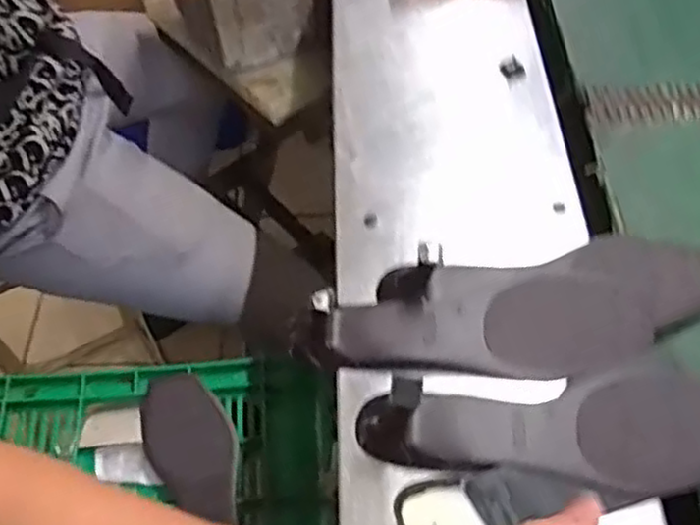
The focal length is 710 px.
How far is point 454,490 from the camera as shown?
39.9 cm

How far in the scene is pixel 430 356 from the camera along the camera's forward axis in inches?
19.04

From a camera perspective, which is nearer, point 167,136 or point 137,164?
point 137,164

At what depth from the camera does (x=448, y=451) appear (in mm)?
434

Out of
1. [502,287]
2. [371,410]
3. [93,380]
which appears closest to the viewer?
[371,410]

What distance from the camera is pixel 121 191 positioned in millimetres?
775

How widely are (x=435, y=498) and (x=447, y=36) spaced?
0.49m

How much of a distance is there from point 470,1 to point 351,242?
1.156ft

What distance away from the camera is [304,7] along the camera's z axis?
0.84 meters

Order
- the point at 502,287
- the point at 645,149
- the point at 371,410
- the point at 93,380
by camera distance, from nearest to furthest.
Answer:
the point at 371,410, the point at 502,287, the point at 645,149, the point at 93,380

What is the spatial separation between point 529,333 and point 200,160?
1.01 meters

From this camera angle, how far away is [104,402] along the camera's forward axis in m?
0.72

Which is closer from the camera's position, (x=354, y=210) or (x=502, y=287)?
(x=502, y=287)

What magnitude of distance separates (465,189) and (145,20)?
0.63m

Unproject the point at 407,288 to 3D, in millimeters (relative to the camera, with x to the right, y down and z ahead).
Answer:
(41, 20, 511)

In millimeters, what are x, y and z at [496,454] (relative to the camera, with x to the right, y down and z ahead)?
(91, 121, 435)

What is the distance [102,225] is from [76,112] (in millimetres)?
125

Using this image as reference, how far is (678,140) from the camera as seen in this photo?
2.136 feet

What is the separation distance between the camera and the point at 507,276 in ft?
1.74

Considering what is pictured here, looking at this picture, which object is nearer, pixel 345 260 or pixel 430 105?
pixel 345 260

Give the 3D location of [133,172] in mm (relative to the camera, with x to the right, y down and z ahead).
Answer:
(-240, -97, 795)

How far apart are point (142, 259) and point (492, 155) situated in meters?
0.39

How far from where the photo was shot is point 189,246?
0.79 meters
